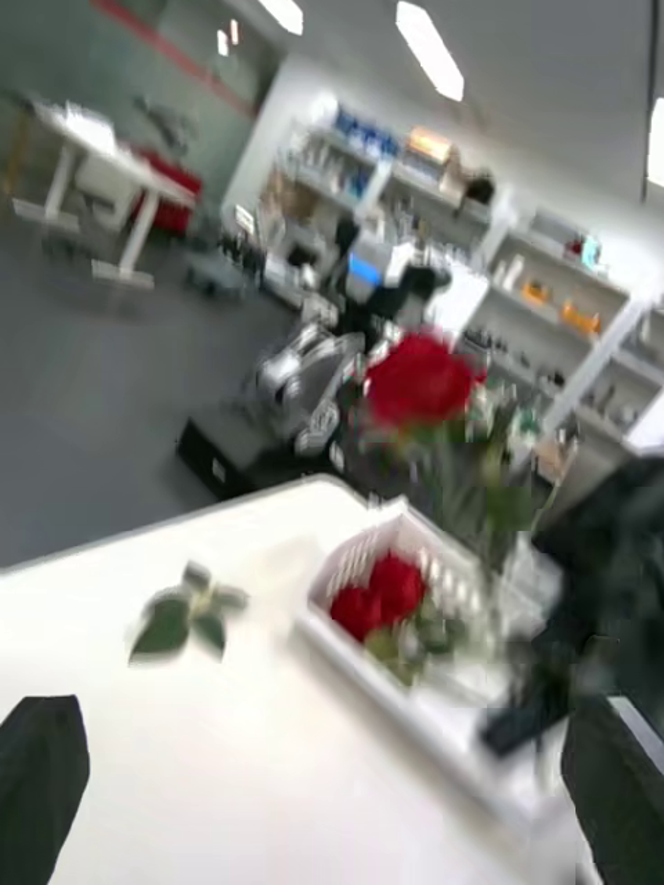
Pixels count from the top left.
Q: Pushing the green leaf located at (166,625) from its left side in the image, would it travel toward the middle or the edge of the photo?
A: the middle
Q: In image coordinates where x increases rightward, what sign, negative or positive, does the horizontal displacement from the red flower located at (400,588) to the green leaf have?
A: negative
